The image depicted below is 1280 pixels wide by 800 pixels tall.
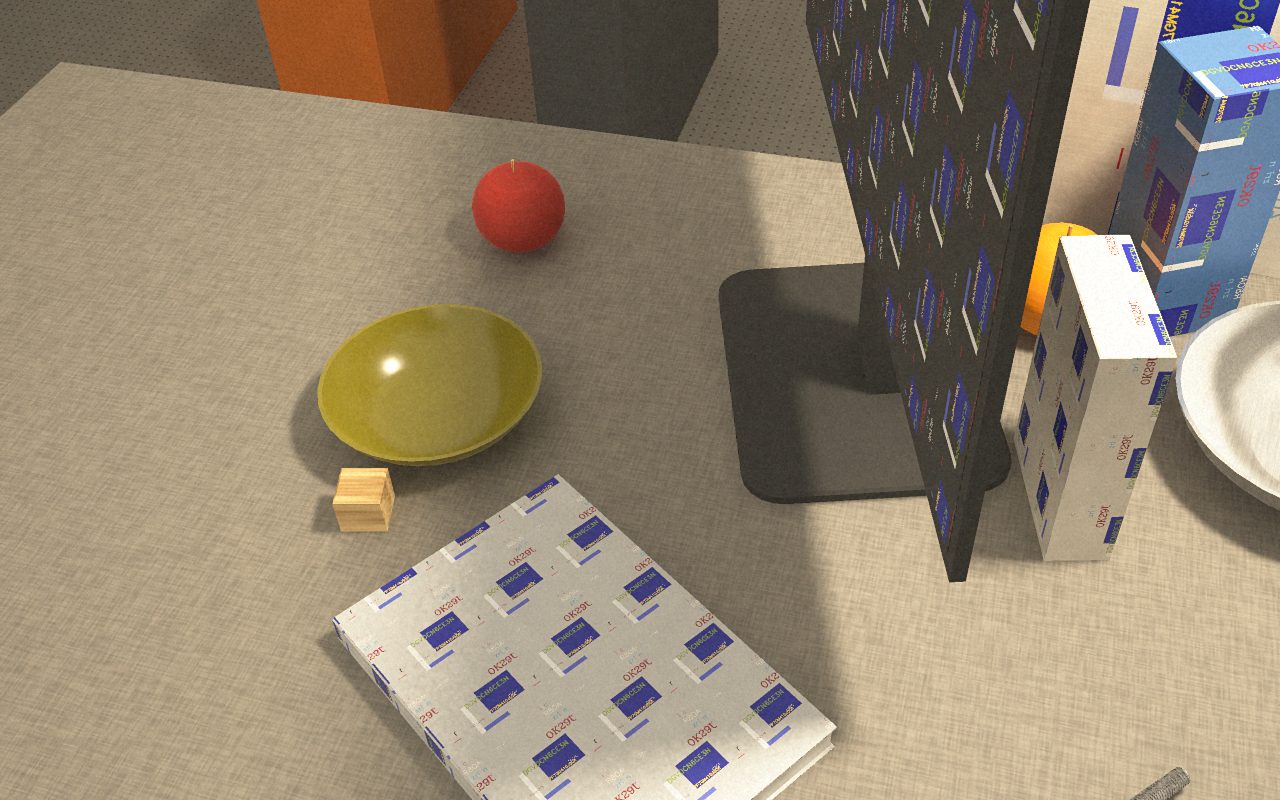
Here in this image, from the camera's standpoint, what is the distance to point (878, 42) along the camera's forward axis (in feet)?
2.375

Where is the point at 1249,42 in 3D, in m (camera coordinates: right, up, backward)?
(0.374, 0.220, -0.818)

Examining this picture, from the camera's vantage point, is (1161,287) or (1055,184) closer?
(1161,287)

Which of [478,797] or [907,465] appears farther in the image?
[907,465]

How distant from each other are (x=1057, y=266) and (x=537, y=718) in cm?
37.9

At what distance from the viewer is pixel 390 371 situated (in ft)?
2.994

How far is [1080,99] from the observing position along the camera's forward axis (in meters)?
0.919

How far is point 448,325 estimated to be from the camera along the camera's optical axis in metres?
0.922

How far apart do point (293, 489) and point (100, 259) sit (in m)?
0.312

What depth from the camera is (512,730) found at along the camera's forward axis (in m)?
0.700

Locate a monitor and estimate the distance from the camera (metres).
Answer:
[936,254], 0.617 metres

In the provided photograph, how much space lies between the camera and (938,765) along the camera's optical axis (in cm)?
69.7

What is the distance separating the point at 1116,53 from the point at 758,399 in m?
0.332

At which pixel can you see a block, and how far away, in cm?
[364,500], 80.6 cm

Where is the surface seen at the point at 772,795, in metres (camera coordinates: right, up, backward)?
(0.069, -0.204, -0.688)

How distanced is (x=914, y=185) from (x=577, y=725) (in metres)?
0.327

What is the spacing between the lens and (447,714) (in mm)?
708

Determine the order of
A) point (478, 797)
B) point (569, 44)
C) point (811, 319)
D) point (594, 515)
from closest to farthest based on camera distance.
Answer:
1. point (478, 797)
2. point (594, 515)
3. point (811, 319)
4. point (569, 44)

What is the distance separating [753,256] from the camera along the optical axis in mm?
999
